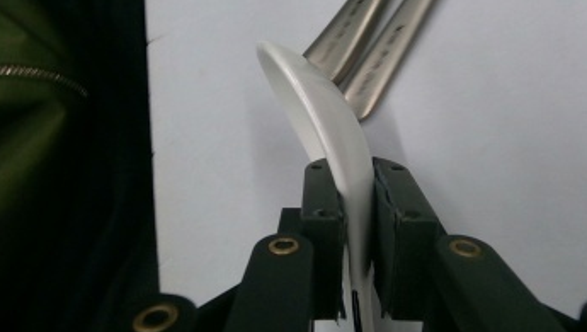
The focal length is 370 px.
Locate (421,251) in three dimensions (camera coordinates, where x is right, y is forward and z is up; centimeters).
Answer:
(2.5, 7.1, -1.7)

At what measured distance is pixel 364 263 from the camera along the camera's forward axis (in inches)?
3.37

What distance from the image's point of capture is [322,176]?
0.09 metres

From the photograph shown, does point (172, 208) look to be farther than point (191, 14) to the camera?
No

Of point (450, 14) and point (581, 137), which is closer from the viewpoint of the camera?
point (581, 137)

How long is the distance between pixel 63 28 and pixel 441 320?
0.898 ft

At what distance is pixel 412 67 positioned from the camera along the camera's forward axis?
0.417 ft

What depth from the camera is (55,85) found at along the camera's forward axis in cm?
21.7

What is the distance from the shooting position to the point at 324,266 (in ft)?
0.25

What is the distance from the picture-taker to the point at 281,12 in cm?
14.6

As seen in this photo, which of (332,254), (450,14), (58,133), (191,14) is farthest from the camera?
(58,133)

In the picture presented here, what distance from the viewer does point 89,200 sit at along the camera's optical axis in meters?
0.22

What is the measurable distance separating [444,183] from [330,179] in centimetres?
4.5

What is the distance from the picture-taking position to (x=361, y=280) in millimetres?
86

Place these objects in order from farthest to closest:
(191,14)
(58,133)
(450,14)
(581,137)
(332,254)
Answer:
(58,133), (191,14), (450,14), (581,137), (332,254)

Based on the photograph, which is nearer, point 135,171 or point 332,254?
point 332,254

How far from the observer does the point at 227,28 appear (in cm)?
15.0

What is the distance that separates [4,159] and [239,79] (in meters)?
0.14

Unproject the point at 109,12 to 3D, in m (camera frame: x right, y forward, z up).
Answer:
(-0.127, 0.262, 0.107)

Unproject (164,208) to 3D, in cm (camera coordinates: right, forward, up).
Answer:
(-4.5, 13.3, -1.5)

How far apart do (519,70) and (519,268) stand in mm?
64

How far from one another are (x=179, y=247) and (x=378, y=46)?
0.321ft

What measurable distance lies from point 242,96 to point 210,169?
3.0 centimetres
